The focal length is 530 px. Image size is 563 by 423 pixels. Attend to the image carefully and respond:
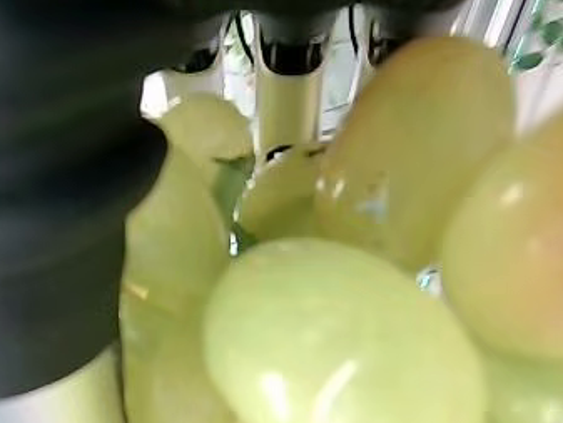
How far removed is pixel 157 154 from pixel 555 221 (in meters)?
0.053

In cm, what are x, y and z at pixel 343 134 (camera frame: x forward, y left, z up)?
(10.0, -1.0, 1.3)

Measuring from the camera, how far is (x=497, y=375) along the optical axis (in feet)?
0.281

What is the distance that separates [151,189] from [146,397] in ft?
0.139

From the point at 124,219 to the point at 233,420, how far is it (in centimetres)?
4.5

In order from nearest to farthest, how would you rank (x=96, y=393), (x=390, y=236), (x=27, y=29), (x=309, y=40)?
(x=27, y=29), (x=96, y=393), (x=390, y=236), (x=309, y=40)

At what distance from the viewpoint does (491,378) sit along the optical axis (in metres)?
0.086

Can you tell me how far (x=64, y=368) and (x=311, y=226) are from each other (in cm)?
6.1

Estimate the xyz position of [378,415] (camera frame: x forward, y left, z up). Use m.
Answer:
(0.068, -0.013, -0.027)

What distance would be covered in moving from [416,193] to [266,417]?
0.147ft

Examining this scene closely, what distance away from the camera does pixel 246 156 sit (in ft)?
0.455

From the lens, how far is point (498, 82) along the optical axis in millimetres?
101

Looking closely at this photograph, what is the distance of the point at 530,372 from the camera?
84 millimetres

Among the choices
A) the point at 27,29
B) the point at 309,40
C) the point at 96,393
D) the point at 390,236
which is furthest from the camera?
the point at 309,40

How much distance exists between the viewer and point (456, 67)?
0.098m

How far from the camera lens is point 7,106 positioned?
1.81 inches

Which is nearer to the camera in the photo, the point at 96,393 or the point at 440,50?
the point at 96,393

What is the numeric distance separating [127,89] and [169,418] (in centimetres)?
5.6

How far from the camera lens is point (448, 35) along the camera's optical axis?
0.102 m

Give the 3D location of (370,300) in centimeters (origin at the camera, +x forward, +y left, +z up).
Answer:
(7.5, -1.2, -1.2)

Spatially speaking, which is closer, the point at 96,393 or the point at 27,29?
the point at 27,29

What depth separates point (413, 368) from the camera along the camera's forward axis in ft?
0.238

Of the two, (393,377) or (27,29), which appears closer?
(27,29)
